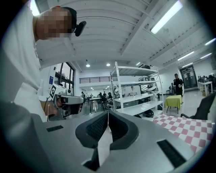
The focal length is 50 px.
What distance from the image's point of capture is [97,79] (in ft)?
22.78

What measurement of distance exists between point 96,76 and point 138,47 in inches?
237.51

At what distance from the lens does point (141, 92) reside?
13.696ft

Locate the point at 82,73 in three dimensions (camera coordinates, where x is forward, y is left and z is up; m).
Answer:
(6.708, 3.664, 1.757)

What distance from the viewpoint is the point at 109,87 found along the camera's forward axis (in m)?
7.43

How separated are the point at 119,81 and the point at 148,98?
2.13 metres

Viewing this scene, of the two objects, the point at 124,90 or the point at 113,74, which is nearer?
the point at 113,74

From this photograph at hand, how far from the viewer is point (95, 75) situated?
6958 millimetres

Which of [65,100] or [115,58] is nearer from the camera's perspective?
[65,100]

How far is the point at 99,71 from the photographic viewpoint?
23.358ft

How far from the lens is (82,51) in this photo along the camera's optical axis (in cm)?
166.5

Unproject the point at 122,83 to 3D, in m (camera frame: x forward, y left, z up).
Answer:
(1.167, -0.326, 0.052)

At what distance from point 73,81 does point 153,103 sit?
7477mm

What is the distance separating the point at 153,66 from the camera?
3833mm

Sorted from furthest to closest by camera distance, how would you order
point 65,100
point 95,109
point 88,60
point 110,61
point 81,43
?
1. point 110,61
2. point 88,60
3. point 95,109
4. point 81,43
5. point 65,100

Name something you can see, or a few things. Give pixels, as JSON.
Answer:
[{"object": "checked cloth", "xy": [189, 127]}]

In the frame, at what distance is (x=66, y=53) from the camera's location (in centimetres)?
149.3

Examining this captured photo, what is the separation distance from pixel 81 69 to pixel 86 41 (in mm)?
6245
